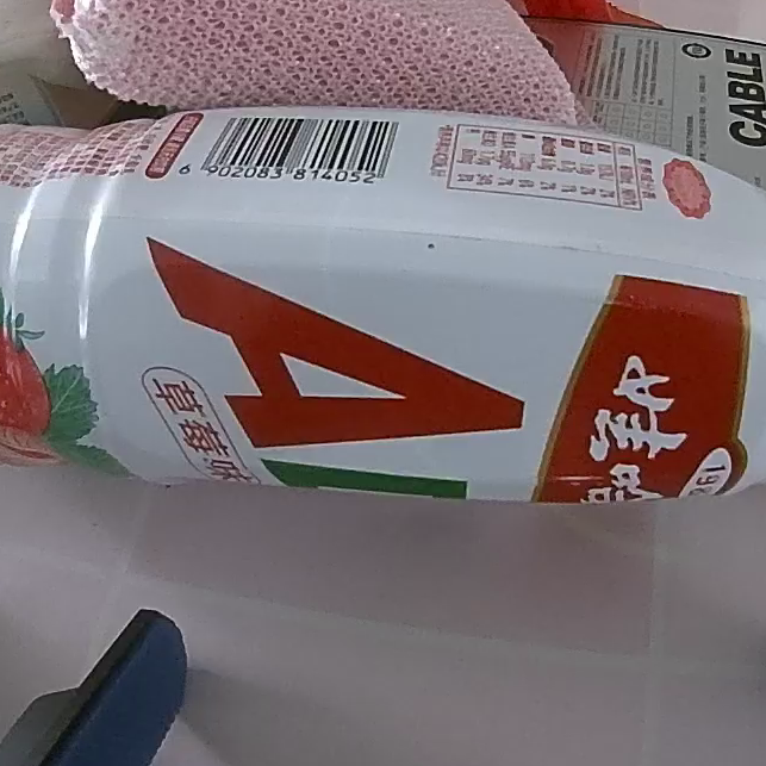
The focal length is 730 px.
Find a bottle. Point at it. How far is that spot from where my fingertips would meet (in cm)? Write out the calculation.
Where the fingertips would meet: at (493, 613), depth: about 12.9 cm
Bottle: at (307, 297), depth: about 8.7 cm
Ahead = object depth - fingertip depth = 8.7 - 12.9 = -4.2 cm
Right of the fingertips: about -2.3 cm
Down from the fingertips: about -5.1 cm
Straight-line distance = sqrt(ahead^2 + right^2 + down^2) = sqrt((-4.2)^2 + (-2.3)^2 + (-5.1)^2) = 7.0 cm
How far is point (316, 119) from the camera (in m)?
0.098
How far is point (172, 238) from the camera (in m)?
0.087
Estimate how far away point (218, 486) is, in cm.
14.1
